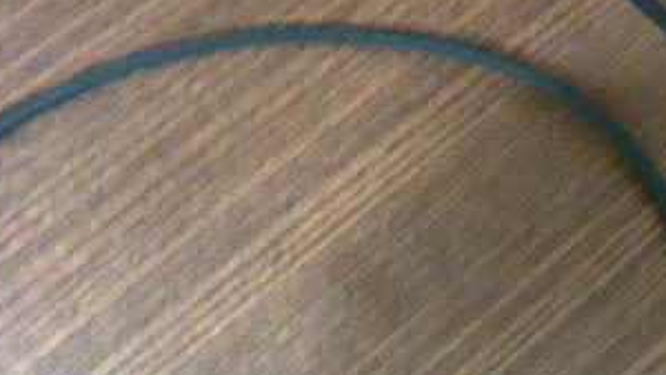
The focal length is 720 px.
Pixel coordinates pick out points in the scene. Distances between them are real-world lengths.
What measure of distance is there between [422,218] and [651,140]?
0.194 feet

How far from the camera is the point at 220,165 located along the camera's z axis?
0.566ft

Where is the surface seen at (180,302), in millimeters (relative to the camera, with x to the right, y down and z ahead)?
(-34, 26, 166)

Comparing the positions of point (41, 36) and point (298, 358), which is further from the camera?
point (41, 36)

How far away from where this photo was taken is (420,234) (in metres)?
0.166

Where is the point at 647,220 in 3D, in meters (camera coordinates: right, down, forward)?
(0.075, 0.008, 0.163)

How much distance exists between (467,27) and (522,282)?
6.4cm

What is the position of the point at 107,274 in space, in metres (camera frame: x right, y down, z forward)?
(-0.050, 0.020, 0.168)

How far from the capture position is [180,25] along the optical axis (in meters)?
0.181

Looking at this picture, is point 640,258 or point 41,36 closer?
point 640,258

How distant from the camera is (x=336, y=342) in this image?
0.530ft

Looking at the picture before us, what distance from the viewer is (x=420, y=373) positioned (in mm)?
159

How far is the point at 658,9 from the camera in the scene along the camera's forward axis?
0.571ft

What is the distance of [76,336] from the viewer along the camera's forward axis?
0.544 feet

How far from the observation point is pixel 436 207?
0.167 m

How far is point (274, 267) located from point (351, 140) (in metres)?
0.035

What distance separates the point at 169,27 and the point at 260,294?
2.68 inches

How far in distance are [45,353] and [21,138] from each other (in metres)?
0.050

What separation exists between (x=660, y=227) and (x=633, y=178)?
0.013m

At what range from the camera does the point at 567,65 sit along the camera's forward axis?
0.567 ft
